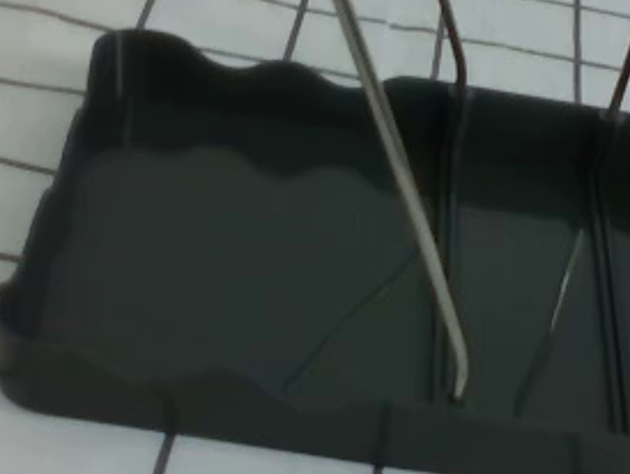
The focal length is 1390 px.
What is the distance between the spot at pixel <72, 219> and the tray at <346, 415>, measured point to point?
About 11.3 cm
Kindly provide the distance between the spot at pixel <371, 141> and the spot at pixel <571, 314>.
About 9.0 cm
Estimate the distance between the camera and the tray at <346, 415>.
About 32.0 cm
